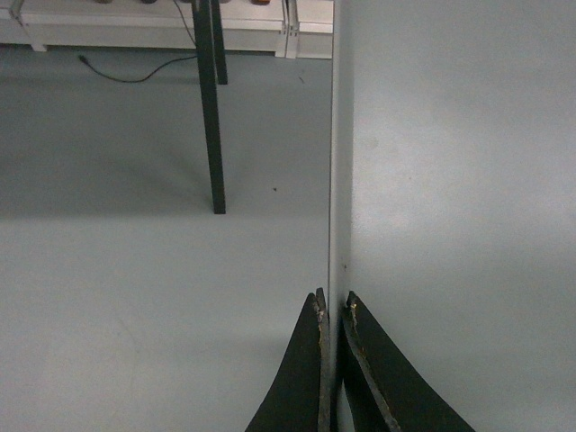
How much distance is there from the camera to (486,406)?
3.95 inches

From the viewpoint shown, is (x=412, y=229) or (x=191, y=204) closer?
(x=412, y=229)

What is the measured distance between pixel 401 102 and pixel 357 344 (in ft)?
0.282

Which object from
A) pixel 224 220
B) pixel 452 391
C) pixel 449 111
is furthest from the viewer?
pixel 224 220

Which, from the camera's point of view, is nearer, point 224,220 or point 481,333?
point 481,333

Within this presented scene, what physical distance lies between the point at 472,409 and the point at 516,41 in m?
0.130

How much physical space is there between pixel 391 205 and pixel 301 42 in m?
1.391

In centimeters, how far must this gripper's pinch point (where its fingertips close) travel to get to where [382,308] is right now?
1.6

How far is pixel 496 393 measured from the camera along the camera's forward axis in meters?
0.101

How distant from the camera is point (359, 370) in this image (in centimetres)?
7.6

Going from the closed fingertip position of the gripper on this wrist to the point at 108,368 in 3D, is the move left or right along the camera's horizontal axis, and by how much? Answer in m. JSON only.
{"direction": "left", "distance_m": 0.462}

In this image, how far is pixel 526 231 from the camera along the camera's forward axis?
0.383 feet

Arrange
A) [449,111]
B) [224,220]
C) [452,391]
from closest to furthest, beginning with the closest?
[452,391] < [449,111] < [224,220]

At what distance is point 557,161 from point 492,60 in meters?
0.044

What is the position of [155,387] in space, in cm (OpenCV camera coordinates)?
(-33.5, 38.7, 85.3)

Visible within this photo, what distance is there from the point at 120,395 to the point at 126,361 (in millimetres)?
76

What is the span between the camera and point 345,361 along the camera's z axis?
8.7cm

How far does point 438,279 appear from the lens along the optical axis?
107mm

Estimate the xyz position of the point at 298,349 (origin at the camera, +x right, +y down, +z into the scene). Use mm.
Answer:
(0, 26, 75)

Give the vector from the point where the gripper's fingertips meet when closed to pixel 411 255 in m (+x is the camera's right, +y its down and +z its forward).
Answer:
(0.025, -0.013, 0.008)

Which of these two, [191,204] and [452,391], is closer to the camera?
[452,391]

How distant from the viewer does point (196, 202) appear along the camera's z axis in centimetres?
108.6

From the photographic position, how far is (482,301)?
0.351 feet

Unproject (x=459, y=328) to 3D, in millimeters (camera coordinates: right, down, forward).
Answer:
(47, 30, 105)

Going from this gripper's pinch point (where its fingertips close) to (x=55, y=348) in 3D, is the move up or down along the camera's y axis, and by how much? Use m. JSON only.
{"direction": "down", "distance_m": 0.283}

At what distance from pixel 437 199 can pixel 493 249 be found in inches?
0.89

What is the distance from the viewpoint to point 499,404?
0.100 m
